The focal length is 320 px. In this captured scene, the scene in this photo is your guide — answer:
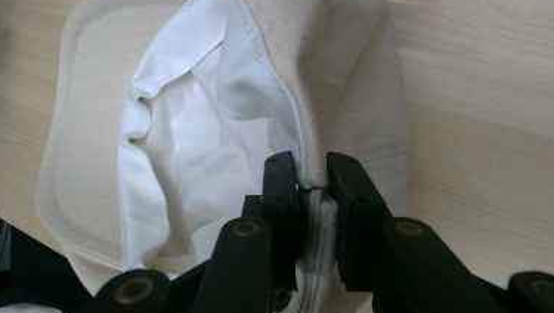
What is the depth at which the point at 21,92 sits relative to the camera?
0.934 feet

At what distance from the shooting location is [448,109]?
16.6cm

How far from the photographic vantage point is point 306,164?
91 mm

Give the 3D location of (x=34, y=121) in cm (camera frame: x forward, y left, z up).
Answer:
(27.9, 21.0, 3.0)

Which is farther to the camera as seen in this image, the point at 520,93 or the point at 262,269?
the point at 520,93

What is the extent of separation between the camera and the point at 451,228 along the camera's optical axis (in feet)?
0.546

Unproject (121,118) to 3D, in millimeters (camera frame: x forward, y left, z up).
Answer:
(237, 114, 28)

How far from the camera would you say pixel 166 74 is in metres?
0.216

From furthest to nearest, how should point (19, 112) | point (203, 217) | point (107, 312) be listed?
1. point (19, 112)
2. point (203, 217)
3. point (107, 312)

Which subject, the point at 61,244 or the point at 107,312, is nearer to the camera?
the point at 107,312

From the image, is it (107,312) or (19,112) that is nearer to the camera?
(107,312)

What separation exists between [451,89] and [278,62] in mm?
116

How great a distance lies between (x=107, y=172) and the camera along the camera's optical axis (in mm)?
247

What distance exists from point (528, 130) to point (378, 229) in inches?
5.13

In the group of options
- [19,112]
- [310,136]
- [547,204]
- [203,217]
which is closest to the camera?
[310,136]

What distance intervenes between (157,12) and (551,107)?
239 mm

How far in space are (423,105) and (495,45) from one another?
4.4cm

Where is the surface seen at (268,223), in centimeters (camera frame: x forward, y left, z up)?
(7.3, 0.2, -1.5)

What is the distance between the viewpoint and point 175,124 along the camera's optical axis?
223mm

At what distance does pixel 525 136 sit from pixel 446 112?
0.037 meters

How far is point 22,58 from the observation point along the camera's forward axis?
0.284 meters

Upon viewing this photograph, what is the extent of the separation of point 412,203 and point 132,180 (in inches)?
7.24

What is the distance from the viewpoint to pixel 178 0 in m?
0.214
